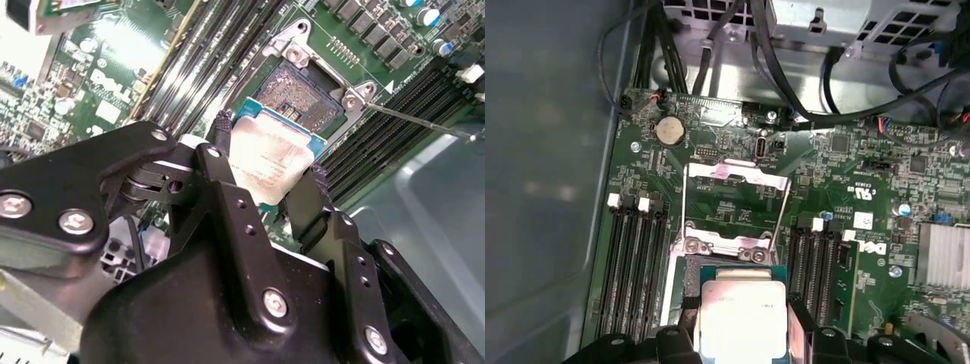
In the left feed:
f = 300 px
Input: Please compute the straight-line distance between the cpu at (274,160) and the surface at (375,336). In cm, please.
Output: 9.2 cm
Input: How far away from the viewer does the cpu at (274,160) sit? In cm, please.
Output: 14.6 cm
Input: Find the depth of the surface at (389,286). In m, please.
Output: 0.102 m
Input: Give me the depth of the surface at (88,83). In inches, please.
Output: 7.4 in
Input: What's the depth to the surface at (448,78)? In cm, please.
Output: 16.9 cm
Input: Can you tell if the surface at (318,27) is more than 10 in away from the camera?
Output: no
